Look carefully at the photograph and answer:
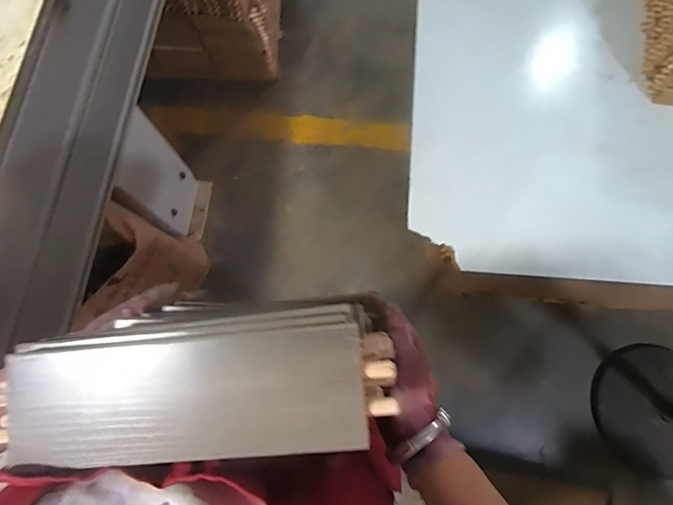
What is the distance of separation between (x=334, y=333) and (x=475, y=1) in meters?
1.329

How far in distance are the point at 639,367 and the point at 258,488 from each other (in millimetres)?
1524

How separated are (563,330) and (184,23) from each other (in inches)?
63.77

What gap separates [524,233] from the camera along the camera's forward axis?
950 millimetres

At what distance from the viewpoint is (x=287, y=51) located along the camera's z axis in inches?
65.57

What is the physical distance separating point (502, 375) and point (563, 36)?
1056mm

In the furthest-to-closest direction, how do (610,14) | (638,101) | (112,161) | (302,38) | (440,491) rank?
(302,38)
(610,14)
(638,101)
(112,161)
(440,491)

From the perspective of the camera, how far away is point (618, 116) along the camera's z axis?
40.00 inches

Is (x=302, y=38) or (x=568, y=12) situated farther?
(x=302, y=38)

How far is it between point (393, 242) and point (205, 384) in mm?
1195

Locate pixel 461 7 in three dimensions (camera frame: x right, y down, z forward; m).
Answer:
(0.365, -0.714, 1.193)

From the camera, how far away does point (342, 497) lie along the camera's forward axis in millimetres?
252

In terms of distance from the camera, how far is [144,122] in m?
1.209

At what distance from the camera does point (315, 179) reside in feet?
5.130

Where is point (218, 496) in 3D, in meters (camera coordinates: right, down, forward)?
(-0.063, 0.131, 0.224)

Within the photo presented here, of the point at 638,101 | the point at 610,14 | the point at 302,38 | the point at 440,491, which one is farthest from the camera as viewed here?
the point at 302,38

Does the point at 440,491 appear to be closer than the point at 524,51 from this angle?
Yes

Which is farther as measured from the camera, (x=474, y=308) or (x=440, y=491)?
(x=474, y=308)

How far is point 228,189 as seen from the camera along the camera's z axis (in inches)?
61.10

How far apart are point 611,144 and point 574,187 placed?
157 mm

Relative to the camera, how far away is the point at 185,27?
1.360 metres

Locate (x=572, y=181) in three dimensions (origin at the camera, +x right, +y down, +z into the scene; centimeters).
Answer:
(56.0, -16.9, 96.4)

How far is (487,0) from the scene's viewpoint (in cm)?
121.4
